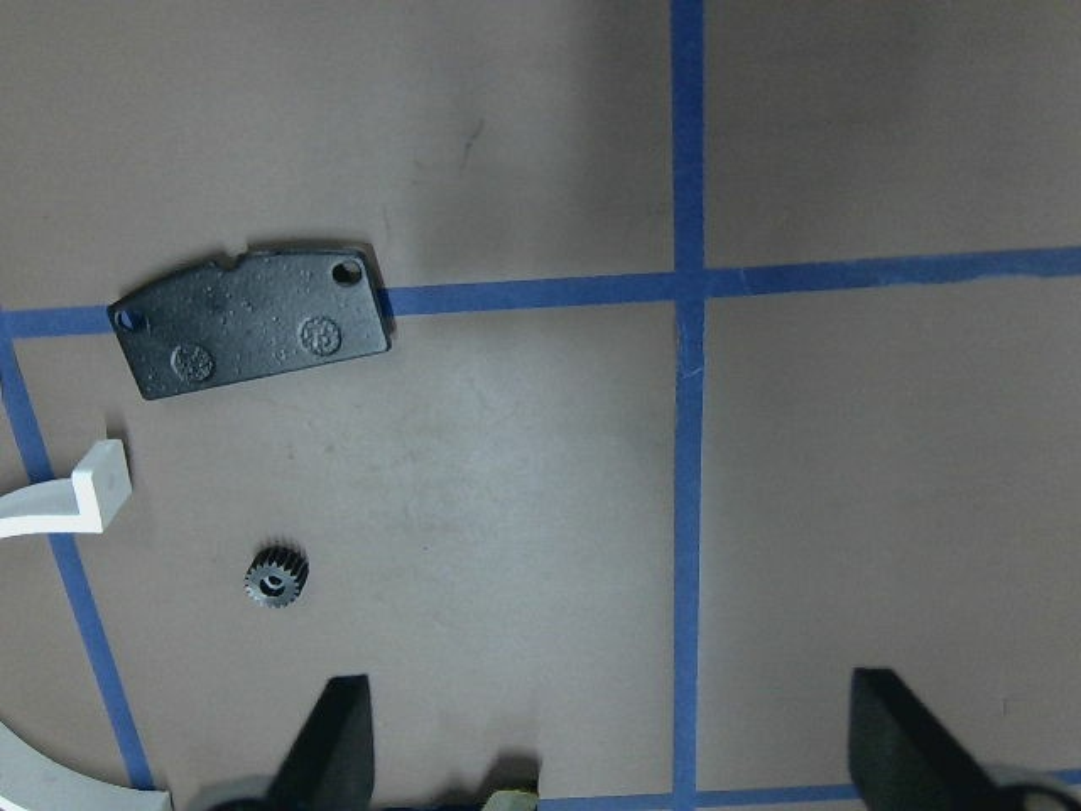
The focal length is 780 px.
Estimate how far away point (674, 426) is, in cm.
28.8
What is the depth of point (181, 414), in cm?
28.4
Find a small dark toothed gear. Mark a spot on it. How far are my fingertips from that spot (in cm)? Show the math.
Where the fingertips would meet: at (605, 689), depth ≈ 16.0 cm
Small dark toothed gear: at (276, 578), depth ≈ 30.6 cm
Forward = object depth - fingertip depth = 30.6 - 16.0 = 14.6 cm
Right of the fingertips ≈ -11.7 cm
Down from the fingertips ≈ 0.9 cm
Distance = sqrt(forward^2 + right^2 + down^2) = sqrt(14.6^2 + (-11.7)^2 + 0.9^2) = 18.7 cm
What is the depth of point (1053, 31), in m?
0.240
